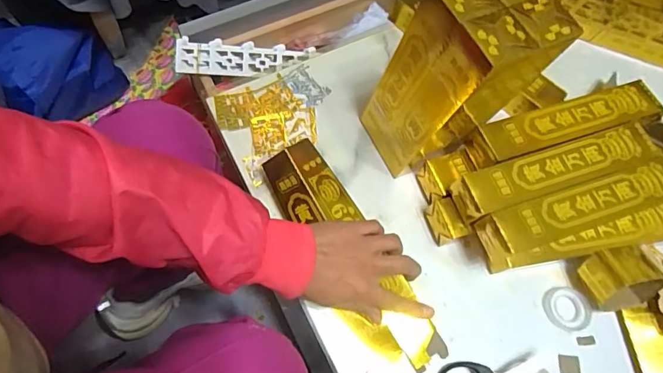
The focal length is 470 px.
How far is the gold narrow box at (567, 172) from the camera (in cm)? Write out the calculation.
Endpoints: (455, 203), (647, 135)
Actual size: about 20.9 cm
Apparent size = sqrt((647 - 455)^2 + (203 - 135)^2) = 204 px
Depth = focal length * actual size / apparent size = 470 * 20.9 / 204 = 48.2 cm
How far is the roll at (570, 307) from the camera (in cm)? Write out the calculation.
Endpoints: (542, 309), (591, 309)
Actual size: about 5.1 cm
Apparent size = 591 - 542 = 49 px
Depth = focal length * actual size / apparent size = 470 * 5.1 / 49 = 48.9 cm
